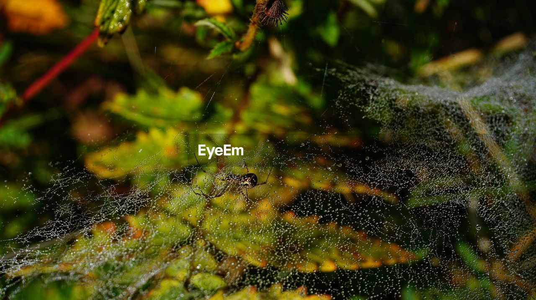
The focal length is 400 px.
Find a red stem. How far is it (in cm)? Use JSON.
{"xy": [60, 66], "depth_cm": 9.7}
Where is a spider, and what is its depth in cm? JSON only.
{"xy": [233, 181], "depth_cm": 8.2}
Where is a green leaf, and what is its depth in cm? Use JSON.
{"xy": [296, 240], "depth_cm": 8.2}
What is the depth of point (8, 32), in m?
0.100
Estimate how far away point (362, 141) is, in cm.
8.8
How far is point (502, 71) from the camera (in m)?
0.111
